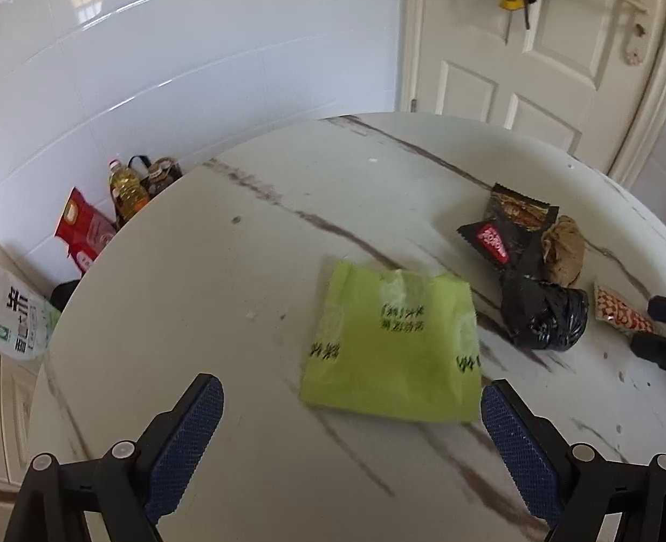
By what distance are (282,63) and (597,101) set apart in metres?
1.015

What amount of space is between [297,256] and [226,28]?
3.392 feet

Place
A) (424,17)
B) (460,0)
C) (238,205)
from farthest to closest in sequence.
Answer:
1. (424,17)
2. (460,0)
3. (238,205)

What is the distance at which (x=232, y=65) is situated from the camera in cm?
98.8

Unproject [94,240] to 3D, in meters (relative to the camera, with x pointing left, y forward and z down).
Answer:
(0.866, 1.046, -0.122)

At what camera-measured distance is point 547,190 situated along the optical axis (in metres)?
0.294

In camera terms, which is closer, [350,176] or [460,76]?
[350,176]

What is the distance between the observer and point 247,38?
3.090ft

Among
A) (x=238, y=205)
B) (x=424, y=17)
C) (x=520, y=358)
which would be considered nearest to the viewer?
(x=520, y=358)

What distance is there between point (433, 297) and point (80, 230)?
123.4 cm

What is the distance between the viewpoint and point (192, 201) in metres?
0.309

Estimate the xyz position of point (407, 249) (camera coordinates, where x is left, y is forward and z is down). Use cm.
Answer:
(-5.5, 25.6, -1.6)

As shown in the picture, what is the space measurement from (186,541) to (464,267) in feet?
0.848

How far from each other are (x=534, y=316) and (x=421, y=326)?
0.065 meters

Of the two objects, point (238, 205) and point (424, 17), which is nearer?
point (238, 205)

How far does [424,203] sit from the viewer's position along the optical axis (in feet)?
0.941

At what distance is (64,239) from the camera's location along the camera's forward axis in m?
0.905

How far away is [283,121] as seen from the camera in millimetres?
1261

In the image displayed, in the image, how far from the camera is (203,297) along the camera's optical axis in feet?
0.792

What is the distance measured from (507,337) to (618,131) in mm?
865

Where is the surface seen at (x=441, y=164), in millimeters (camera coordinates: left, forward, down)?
(-105, 318, -105)

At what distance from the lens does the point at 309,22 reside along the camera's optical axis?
99.3cm
